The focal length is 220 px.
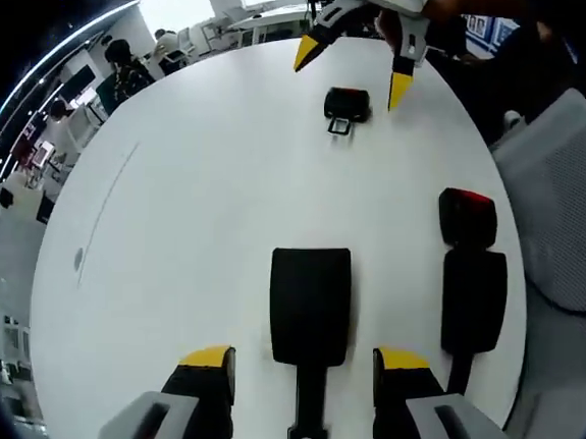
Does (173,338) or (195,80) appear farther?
(195,80)

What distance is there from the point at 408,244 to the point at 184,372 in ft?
0.546

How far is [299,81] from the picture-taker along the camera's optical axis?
29.0cm

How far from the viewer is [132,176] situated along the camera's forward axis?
0.878 ft

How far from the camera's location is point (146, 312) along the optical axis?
0.532 ft

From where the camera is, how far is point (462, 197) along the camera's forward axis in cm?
12.8

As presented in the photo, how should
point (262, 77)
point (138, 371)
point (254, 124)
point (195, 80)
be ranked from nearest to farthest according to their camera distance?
point (138, 371), point (254, 124), point (262, 77), point (195, 80)

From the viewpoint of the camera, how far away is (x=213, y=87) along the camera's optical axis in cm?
34.9

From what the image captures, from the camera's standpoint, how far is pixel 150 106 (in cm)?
41.2

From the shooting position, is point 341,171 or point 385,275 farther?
point 341,171

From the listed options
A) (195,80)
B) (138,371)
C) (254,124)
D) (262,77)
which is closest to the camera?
(138,371)

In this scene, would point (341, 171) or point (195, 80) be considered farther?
point (195, 80)

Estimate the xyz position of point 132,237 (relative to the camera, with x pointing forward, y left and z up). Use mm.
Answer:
(208, 193, -16)

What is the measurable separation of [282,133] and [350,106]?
81 millimetres

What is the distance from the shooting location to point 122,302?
172 millimetres

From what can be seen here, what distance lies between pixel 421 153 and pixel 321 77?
20.4 centimetres

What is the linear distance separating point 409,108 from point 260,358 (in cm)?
31.7

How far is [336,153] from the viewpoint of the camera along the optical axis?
0.202m

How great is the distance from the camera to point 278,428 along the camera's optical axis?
0.101m

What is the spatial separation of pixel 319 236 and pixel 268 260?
43 mm

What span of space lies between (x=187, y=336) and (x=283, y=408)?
98 millimetres

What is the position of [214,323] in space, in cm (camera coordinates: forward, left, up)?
(14.8, 6.3, -8.0)

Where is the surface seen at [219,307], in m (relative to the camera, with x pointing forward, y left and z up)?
(0.153, 0.059, -0.068)
